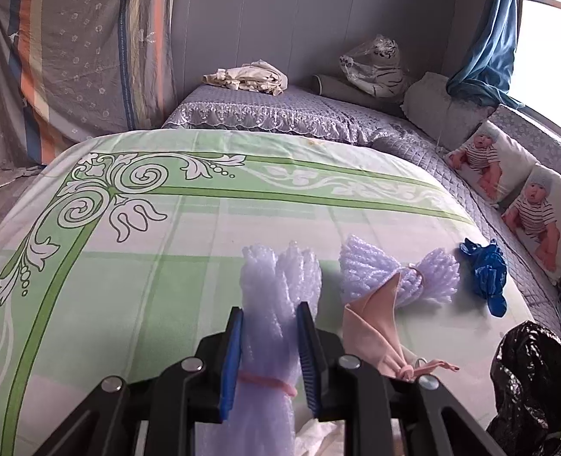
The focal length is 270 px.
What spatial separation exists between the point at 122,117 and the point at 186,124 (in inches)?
27.12

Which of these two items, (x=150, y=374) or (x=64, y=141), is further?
(x=64, y=141)

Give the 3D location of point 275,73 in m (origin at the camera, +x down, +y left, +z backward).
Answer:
(-0.960, 0.021, -1.449)

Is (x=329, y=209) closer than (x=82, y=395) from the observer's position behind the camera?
No

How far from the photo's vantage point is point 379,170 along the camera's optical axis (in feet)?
1.365

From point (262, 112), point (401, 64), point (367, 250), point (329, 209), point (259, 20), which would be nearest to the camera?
point (367, 250)

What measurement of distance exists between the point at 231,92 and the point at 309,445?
1.497 m

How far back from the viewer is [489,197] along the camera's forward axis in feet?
2.876

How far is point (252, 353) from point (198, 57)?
83.45 inches

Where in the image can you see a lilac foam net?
(268, 391)

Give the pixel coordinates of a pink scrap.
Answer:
(372, 326)

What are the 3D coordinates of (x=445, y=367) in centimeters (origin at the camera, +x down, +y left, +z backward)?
(9.6, -11.9, -14.3)

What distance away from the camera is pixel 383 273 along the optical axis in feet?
0.662

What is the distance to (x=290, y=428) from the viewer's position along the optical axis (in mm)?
79

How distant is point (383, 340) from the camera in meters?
0.158

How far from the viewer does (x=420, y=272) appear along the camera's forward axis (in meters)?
0.207

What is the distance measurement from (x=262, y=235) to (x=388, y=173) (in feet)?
0.904

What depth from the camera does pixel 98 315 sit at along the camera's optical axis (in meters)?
0.158

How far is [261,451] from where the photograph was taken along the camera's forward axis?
6.7 centimetres
